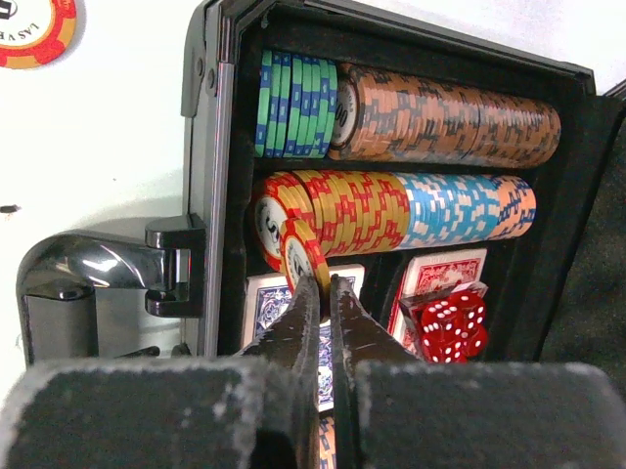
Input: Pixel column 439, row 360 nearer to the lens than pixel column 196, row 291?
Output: no
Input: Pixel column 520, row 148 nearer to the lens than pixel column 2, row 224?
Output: no
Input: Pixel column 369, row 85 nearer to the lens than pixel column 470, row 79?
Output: yes
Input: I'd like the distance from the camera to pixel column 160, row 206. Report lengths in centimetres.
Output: 18.4 centimeters
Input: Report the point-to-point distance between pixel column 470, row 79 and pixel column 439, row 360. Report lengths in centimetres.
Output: 15.5 centimeters
